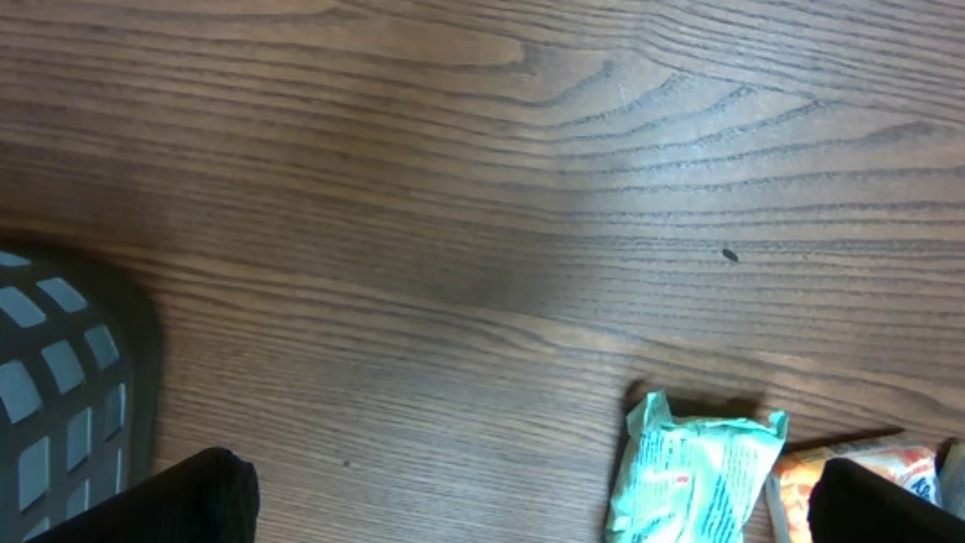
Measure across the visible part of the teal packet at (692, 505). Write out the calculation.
True size ≈ 6.3 cm
Edges: (613, 493), (748, 514)
Size in the image = √((748 - 613)² + (514 - 493)²) = 137 px
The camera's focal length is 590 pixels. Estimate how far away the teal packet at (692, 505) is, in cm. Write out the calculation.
Depth = focal length · true size / size in the image = 590 · 6.3 / 137 = 27.1 cm
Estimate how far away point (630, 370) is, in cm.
28.8
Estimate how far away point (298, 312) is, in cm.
28.4
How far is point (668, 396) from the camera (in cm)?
29.2
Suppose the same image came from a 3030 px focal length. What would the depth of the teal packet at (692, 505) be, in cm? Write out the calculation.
Depth = focal length · true size / size in the image = 3030 · 6.3 / 137 = 139.3 cm
